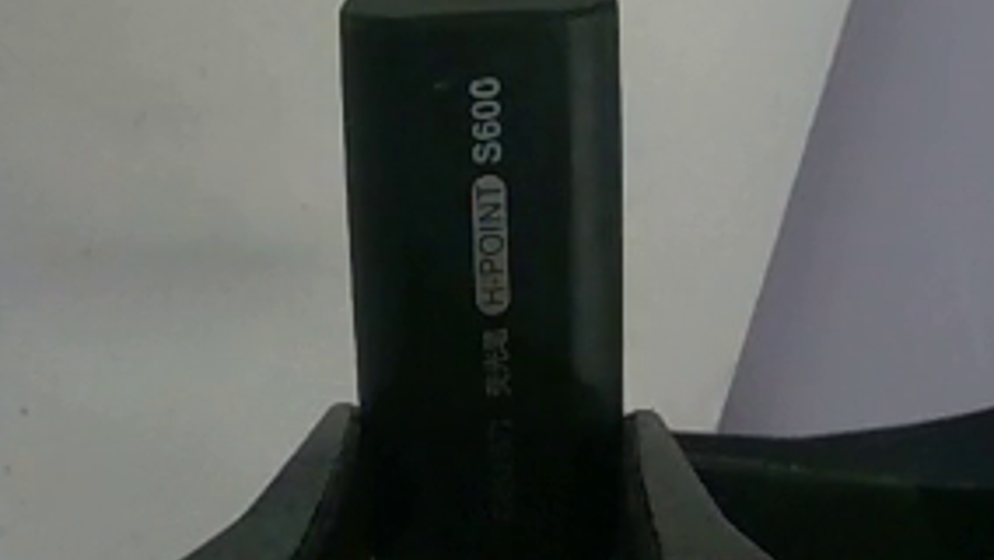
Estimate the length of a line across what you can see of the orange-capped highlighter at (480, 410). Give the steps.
Actual size ≈ 2.5 cm
Opposite edges: (364, 415), (622, 404)
Apparent size = sqrt((622 - 364)^2 + (415 - 404)^2) = 258 px
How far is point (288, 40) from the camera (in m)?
0.34
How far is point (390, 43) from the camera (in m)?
0.11
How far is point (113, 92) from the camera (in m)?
0.29
